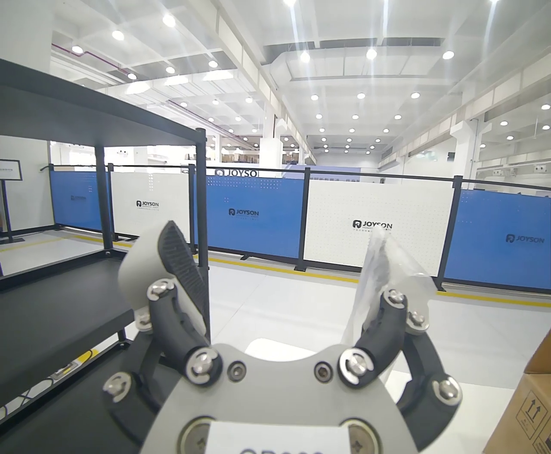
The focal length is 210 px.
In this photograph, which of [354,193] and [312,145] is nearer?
[354,193]

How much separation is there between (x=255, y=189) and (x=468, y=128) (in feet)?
18.86

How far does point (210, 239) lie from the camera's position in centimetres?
267.8

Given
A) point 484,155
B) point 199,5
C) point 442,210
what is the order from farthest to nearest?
point 484,155 > point 199,5 > point 442,210

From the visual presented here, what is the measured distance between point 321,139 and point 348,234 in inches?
206.07

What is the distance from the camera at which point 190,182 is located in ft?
8.40

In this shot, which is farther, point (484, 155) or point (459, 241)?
point (484, 155)

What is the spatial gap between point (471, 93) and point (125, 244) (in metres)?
7.14

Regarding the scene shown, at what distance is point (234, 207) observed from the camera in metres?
2.51

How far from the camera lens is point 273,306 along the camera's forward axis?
5.557ft

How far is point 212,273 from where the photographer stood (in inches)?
87.70

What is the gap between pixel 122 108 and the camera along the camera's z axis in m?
0.30

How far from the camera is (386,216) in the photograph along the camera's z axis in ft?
6.95

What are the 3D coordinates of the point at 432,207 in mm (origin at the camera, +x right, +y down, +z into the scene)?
(1498, -195, 1998)

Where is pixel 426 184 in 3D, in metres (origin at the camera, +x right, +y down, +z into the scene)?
(1.426, -0.413, 1.975)

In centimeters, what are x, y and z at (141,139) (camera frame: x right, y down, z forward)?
(-33.5, -20.9, 47.8)

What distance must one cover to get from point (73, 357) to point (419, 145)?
790.3 cm

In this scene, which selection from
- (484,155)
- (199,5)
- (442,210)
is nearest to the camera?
(442,210)

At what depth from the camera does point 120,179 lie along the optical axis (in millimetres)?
2792

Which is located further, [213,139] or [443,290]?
[213,139]

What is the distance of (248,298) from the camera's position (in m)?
1.79

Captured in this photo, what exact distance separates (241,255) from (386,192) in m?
1.83

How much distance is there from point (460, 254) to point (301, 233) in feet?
5.33
